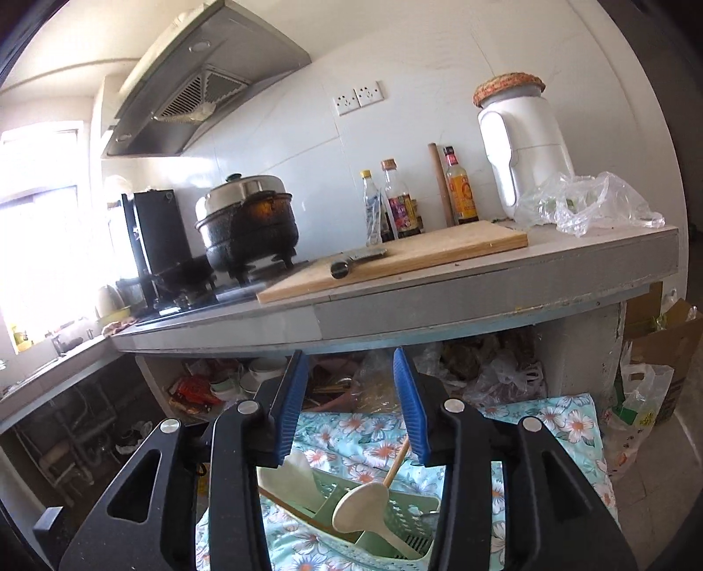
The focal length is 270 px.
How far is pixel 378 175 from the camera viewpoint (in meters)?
0.84

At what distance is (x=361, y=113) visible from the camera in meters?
0.78

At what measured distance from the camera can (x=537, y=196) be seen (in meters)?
0.36

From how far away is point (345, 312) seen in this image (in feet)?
1.23

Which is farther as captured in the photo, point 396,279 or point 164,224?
point 164,224

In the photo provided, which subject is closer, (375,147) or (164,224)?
(375,147)

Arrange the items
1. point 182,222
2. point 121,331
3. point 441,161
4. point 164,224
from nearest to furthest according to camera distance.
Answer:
point 441,161, point 121,331, point 164,224, point 182,222

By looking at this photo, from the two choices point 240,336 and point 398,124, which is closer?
point 240,336

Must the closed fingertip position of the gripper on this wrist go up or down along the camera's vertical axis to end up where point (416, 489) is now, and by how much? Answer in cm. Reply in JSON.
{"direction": "down", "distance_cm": 24.5}

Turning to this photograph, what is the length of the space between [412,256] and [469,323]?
122 millimetres

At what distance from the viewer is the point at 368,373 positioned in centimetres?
61.9

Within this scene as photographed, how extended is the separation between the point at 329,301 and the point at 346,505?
26.9 cm

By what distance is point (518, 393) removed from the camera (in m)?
0.44

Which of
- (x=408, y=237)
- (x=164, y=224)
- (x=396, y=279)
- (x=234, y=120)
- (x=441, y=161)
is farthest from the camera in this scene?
(x=164, y=224)

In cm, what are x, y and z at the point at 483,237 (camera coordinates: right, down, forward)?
(20.1, -7.8, 36.1)

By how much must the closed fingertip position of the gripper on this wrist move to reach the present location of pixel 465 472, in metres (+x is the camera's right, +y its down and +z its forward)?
(0.028, 0.008, -0.079)

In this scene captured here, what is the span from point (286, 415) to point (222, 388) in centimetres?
99.9

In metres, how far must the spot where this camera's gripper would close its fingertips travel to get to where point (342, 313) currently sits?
0.25

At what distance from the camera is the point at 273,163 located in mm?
962

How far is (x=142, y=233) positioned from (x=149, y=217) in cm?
9.5

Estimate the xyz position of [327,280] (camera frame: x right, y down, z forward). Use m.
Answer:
(-0.030, -0.015, 0.402)

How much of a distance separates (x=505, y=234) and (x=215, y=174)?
4.005 ft

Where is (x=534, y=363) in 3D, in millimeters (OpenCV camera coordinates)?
(424, 167, 491)

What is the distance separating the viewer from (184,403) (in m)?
0.90

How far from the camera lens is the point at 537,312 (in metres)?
0.28

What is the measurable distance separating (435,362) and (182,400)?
99.7 centimetres

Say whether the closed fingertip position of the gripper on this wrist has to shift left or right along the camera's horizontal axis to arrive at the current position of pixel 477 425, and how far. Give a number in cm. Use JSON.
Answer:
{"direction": "right", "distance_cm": 3.7}
